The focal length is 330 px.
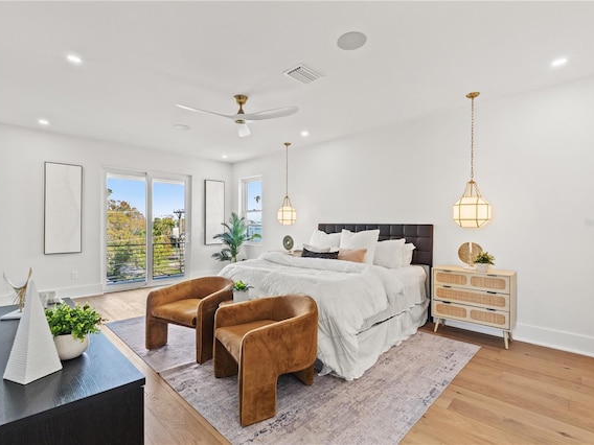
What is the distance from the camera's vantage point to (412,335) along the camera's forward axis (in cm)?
364

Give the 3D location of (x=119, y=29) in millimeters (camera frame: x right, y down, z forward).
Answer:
(-1299, -1412, 2343)

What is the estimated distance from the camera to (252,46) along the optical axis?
2.57 m

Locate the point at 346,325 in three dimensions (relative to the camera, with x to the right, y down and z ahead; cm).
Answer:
(39, 82, 260)

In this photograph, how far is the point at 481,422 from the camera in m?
2.13

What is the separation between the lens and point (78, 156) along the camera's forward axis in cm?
514

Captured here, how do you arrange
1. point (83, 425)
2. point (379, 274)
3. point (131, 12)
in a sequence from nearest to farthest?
point (83, 425)
point (131, 12)
point (379, 274)

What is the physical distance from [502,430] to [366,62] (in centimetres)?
288

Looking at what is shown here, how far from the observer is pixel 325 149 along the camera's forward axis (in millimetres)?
5580

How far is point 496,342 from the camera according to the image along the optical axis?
11.6 feet

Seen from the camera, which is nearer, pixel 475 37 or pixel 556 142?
pixel 475 37

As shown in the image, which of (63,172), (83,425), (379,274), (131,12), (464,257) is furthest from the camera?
(63,172)

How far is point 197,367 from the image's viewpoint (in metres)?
2.80

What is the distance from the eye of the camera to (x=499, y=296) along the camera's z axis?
11.1 feet

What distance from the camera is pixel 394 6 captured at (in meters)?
2.14

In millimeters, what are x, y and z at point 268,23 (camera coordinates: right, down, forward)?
(-205, -1408, 2294)

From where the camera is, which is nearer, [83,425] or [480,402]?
[83,425]

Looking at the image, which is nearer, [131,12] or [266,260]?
[131,12]

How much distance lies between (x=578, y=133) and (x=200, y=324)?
4.04 metres

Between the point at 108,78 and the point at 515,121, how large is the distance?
4.25 m

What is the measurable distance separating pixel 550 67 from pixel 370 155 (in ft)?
7.58

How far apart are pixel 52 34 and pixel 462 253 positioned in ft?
14.8

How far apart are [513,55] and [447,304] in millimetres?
2497
